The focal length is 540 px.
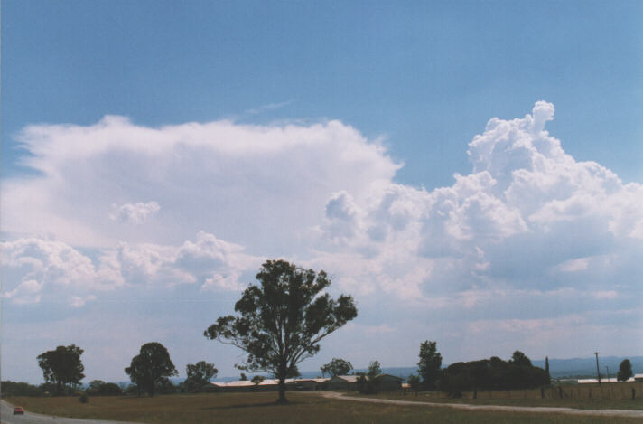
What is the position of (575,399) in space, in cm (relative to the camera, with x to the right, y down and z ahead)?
(3027, 2226, 6462)

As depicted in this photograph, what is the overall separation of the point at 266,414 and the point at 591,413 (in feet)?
107

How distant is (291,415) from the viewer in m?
56.1

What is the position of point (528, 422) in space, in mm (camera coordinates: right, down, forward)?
(14773, 14998, 38688)

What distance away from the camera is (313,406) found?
73.6 meters

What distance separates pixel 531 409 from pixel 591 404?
765cm

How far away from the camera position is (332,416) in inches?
2093

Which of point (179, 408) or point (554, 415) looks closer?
point (554, 415)

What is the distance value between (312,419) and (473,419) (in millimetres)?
14886

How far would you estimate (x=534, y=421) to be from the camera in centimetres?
3916

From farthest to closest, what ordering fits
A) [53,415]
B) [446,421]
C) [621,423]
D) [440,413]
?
1. [53,415]
2. [440,413]
3. [446,421]
4. [621,423]

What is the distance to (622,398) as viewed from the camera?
61.7 meters

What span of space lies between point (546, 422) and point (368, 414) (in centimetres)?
2112

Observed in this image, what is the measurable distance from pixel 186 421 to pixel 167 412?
56.0 ft

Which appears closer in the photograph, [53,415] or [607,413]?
[607,413]

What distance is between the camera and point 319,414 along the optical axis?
56375mm

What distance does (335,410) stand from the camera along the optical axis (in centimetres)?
6231

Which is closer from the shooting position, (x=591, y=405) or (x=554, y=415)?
(x=554, y=415)

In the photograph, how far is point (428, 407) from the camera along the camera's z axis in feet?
210

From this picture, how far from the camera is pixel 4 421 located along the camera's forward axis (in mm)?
51906

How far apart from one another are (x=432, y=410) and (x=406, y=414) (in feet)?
17.4

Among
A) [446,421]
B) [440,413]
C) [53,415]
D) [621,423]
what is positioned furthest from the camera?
[53,415]

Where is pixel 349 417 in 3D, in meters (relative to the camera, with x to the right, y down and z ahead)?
(2.61, 19.45, 51.50)
